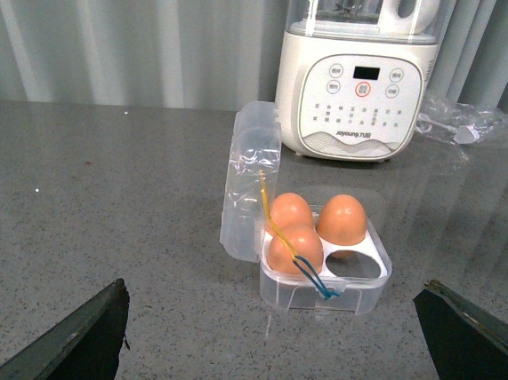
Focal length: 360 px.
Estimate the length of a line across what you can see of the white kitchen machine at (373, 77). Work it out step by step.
True size ≈ 19.1 cm
Opposite edges: (281, 65), (425, 84)
Size in the image = √((425 − 281)² + (84 − 65)²) = 145 px
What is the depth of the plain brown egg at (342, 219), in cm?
31.7
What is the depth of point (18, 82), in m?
0.722
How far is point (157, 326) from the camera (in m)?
0.258
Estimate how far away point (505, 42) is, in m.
0.665
